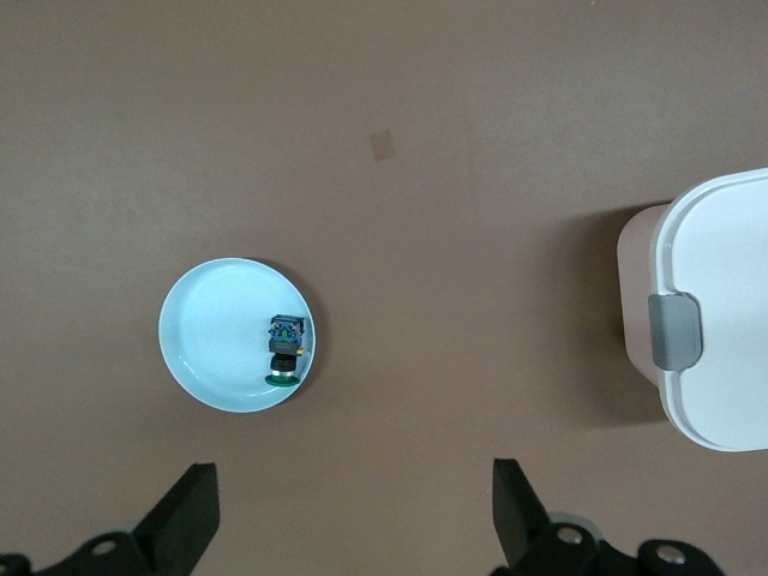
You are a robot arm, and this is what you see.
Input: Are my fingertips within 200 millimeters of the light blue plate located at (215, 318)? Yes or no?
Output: no
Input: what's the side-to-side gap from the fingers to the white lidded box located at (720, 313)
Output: right 282 millimeters
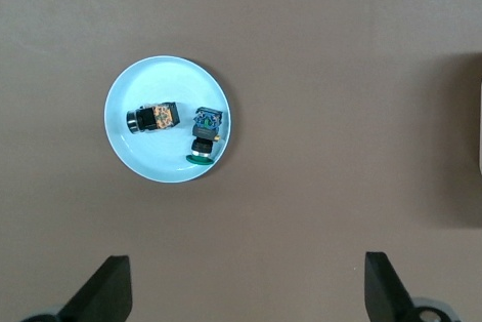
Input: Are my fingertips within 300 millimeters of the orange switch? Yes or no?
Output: no
